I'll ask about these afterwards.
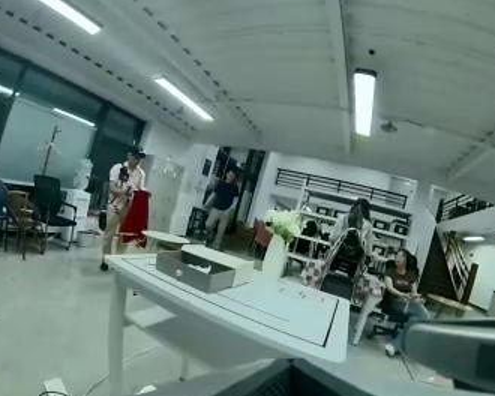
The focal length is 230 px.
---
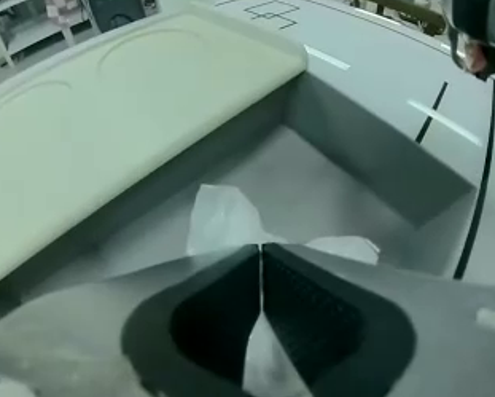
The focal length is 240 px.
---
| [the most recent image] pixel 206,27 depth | 0.5 feet |
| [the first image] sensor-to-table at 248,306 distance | 1.8 feet |
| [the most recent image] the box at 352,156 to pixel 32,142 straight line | 0.6 feet |
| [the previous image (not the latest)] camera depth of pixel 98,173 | 12.9 feet |
